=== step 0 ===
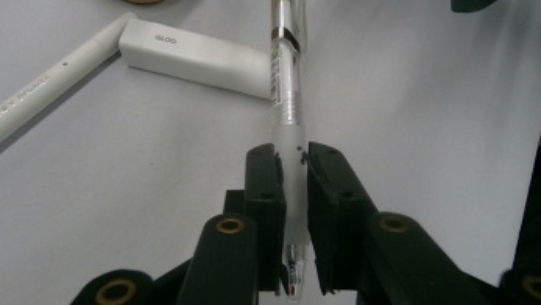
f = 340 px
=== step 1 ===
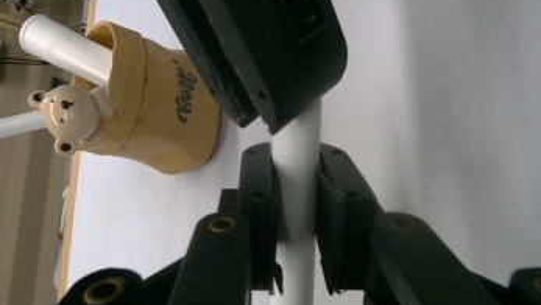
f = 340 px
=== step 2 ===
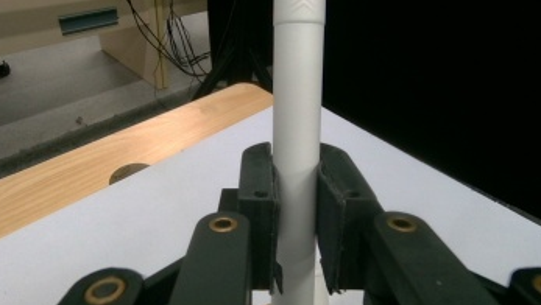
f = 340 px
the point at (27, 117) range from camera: 1.33 m
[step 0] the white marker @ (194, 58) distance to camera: 0.17 m
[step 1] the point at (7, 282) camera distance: 1.14 m
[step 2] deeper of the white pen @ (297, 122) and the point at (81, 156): The point at (81, 156)
